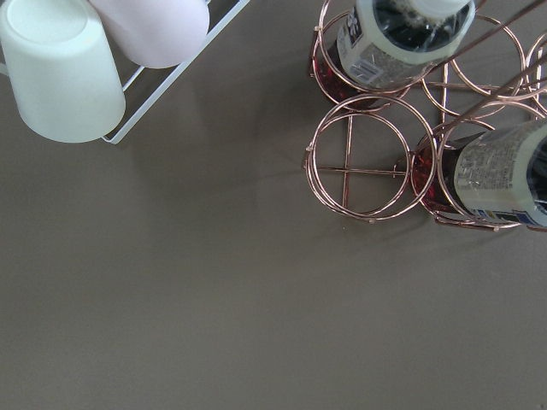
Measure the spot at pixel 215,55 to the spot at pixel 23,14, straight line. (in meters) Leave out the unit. 0.185
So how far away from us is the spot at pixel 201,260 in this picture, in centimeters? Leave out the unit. 38.9
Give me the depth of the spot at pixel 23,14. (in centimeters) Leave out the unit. 23.0
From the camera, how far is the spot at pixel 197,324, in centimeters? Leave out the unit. 38.9
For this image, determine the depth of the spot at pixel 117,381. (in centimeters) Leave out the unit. 39.1
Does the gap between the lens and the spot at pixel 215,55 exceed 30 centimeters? yep
